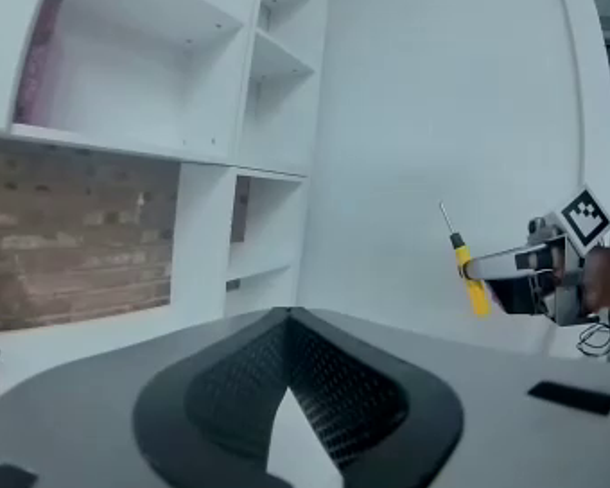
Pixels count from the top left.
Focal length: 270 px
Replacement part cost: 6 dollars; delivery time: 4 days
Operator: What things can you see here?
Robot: Screwdriver, black-and-white marker, gripper, shelves, brick surface
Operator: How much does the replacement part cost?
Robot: The replacement part costs 6 dollars.
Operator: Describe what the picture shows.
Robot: A dark gripper is in the foreground, with white shelves and bricks on the left and a yellow-handled tool held by another device on the right.
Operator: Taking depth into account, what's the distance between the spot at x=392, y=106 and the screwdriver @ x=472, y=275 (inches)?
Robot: 26
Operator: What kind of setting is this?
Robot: It is an indoor space with pale walls, white shelving and an area of brick.
